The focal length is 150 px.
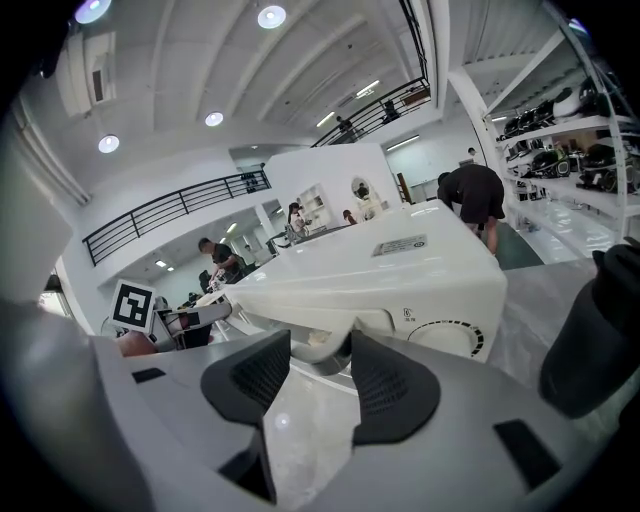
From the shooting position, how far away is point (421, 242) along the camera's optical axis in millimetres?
115

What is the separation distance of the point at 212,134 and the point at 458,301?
683.1cm

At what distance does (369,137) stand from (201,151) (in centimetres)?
533.8

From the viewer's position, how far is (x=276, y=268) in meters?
0.28

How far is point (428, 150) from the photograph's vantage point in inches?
137.84

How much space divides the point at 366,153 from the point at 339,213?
5.464 ft

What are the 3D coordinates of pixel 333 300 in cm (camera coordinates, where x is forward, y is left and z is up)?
(11.9, -1.0, -3.5)

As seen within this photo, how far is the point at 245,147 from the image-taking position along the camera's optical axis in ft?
15.44

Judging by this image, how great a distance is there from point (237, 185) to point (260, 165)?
1.51 m

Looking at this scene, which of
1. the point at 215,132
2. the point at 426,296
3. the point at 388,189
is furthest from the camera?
the point at 215,132

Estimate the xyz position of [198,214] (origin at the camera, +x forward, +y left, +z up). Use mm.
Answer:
(3473, 3454, 1200)

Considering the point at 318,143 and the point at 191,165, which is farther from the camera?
the point at 318,143

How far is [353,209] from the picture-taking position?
3757 millimetres

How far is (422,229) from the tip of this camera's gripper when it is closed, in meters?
0.14

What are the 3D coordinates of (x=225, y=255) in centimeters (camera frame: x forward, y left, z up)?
(224.9, 158.3, 2.7)

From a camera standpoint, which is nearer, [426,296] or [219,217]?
[426,296]

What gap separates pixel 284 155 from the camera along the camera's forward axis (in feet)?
13.65

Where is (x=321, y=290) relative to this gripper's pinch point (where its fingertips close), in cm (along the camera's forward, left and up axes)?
(1.9, -0.7, 2.5)

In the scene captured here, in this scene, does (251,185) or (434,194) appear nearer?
(434,194)

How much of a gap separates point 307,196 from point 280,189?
4.224 feet

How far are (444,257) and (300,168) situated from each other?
4.81 m

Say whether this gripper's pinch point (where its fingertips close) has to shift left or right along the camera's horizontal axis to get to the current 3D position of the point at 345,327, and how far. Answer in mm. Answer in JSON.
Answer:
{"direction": "right", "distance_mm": 26}

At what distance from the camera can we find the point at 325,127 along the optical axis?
21.876 ft

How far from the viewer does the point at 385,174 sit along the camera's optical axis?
9.711 feet

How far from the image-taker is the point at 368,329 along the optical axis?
12.0 cm

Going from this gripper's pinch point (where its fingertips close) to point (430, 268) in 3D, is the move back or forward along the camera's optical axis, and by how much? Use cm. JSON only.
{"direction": "back", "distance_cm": 2.6}

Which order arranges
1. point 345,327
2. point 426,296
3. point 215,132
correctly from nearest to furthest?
1. point 426,296
2. point 345,327
3. point 215,132
